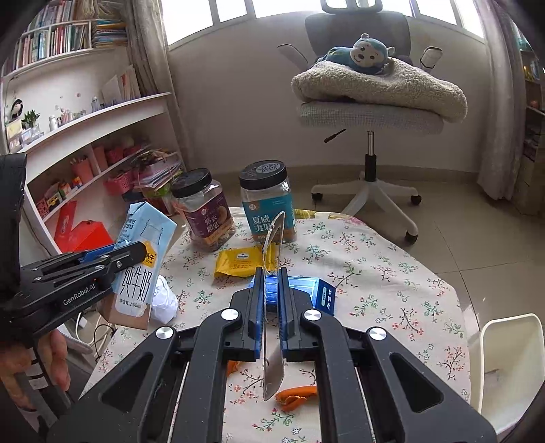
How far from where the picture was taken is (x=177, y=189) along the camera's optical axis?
0.384 metres

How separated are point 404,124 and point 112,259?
0.652 metres

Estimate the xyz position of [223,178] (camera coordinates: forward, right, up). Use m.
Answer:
(1.419, -0.343, 0.314)

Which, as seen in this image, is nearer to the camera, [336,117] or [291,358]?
[291,358]

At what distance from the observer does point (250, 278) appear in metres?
0.381

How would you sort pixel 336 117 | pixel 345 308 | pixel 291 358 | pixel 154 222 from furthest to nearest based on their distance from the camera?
pixel 336 117 → pixel 345 308 → pixel 154 222 → pixel 291 358

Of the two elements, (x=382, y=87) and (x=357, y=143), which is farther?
(x=357, y=143)

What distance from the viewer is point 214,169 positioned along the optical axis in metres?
1.392

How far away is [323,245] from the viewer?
41.1cm

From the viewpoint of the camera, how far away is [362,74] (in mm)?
446

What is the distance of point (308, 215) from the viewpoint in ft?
1.644

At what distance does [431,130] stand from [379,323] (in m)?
0.530

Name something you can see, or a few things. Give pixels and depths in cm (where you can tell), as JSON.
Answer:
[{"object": "white bin", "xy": [508, 368]}, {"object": "blue box", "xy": [326, 296], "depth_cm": 29.4}, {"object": "yellow sachet", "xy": [238, 262], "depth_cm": 39.8}, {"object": "thin flattened packet", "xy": [273, 371]}, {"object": "office chair", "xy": [371, 112], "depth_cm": 46.9}]

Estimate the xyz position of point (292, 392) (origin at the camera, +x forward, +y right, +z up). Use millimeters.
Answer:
(190, 23, -201)

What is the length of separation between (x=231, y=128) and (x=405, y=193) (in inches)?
41.53

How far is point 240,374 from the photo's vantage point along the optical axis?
234mm

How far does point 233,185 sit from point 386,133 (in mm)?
1054

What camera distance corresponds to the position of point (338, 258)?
372 millimetres
